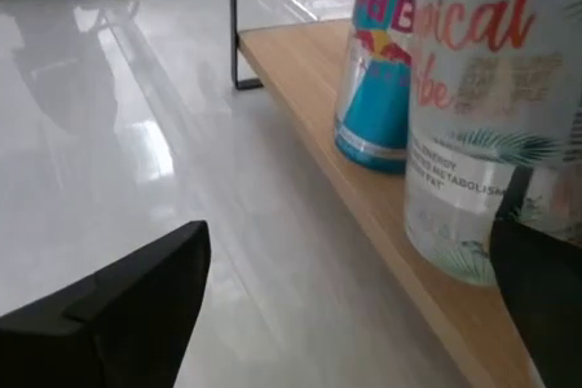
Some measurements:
**Question:** Tell me the up/down offset of the wooden board at column 292, row 52 relative to the end effector's line of sight in the wrist image.
**Answer:** up: 1.3in

**Question:** Say whether the arm needs to shift left or right to align with the wooden board at column 292, row 52.
**Answer:** left

**Question:** How much does the wrist need to advance for the fingertips to be even with the wooden board at column 292, row 52?
**Answer:** 7.8in

**Question:** In the eye-in-hand camera, how far vertically is the can at column 373, row 98 from the gripper's approach line?
**Answer:** up: 0.9in

**Question:** Tool tip moves 1.6in along its heading. Still short of the can at column 373, row 98 afterwards? Write 1 for yes and 0 for no.
**Answer:** 1

